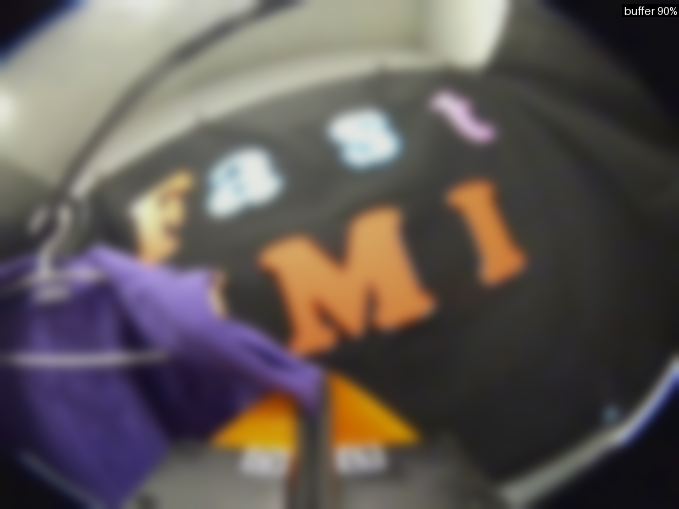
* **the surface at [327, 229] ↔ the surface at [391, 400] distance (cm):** 51.7
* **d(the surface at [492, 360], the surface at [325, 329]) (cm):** 44.6
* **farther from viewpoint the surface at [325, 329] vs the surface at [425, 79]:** surface at [425, 79]
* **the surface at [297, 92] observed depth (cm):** 86.8
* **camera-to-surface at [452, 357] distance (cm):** 56.3
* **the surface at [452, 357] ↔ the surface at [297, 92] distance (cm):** 114.4
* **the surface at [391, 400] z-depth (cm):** 55.0
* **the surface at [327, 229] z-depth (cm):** 67.1
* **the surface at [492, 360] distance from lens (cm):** 54.8
